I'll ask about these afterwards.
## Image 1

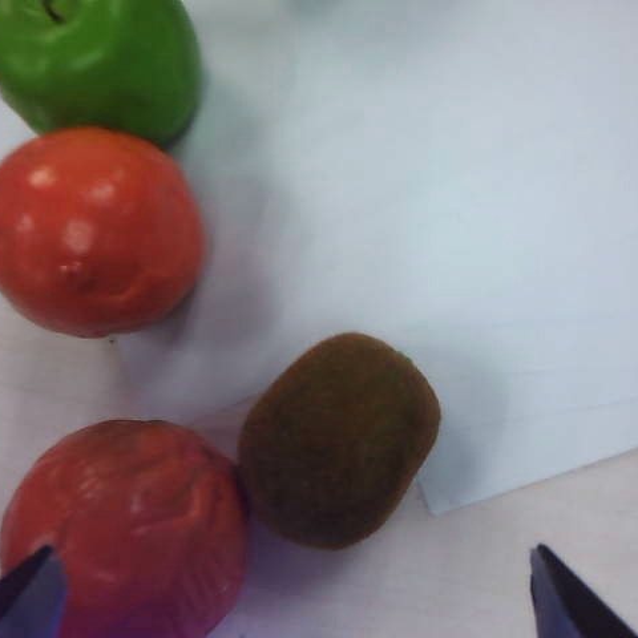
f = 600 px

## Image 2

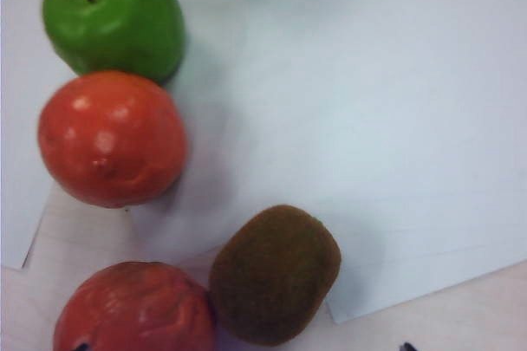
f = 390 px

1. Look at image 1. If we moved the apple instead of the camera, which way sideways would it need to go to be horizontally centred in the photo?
right
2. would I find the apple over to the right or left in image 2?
left
